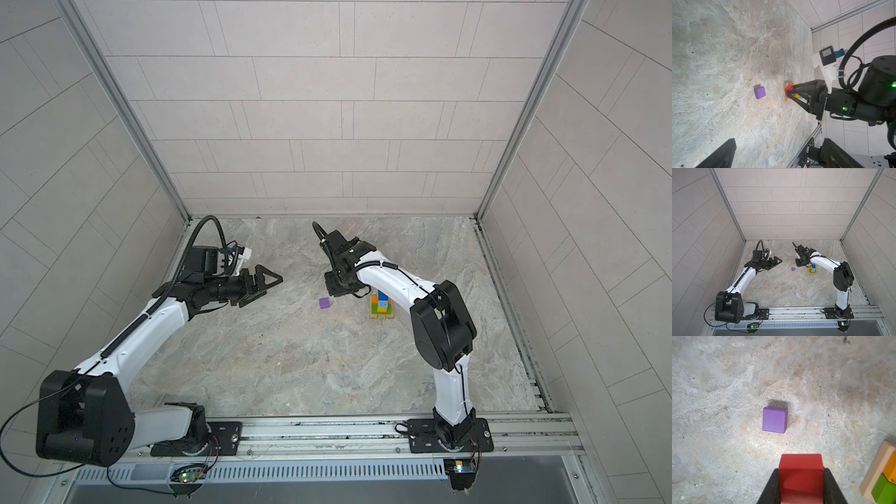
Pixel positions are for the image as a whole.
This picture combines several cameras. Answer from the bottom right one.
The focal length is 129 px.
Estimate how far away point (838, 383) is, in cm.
16.7
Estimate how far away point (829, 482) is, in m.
0.076
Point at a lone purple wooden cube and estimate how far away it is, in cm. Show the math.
Pixel: (774, 419)
Edge pixels: (763, 418), (787, 421)
Span in pixels = sqrt((787 - 763)**2 + (421 - 418)**2) = 24 px
Physical span ~ 3.2 cm
Distance = focal length * physical span / span in pixels = 129 * 3.2 / 24 = 17.2 cm
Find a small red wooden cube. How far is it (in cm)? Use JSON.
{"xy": [800, 464], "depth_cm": 9.1}
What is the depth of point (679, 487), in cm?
22.2
